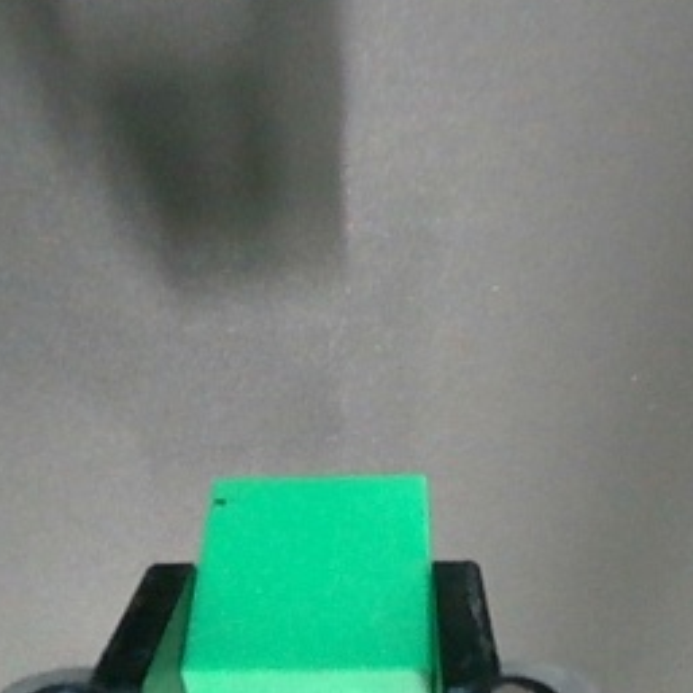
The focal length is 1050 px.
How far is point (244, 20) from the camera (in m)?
0.18
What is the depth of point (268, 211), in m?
0.20
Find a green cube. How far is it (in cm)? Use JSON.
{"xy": [308, 659], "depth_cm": 14.0}
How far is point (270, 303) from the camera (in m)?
0.22
